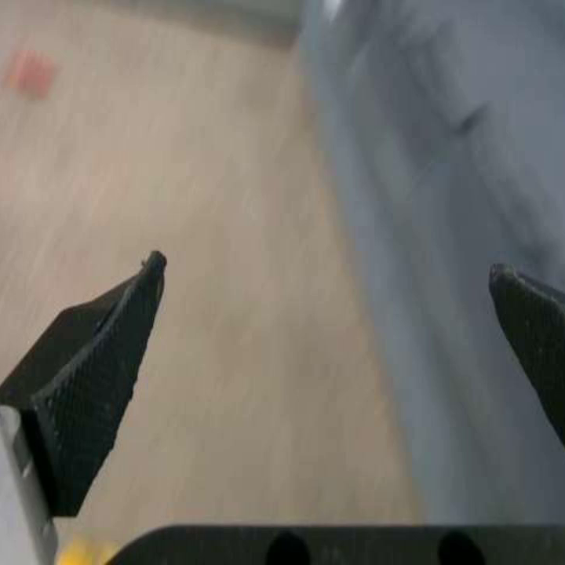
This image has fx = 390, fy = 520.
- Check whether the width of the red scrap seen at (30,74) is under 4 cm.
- no
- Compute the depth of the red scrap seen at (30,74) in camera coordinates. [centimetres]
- roughly 55.9 cm
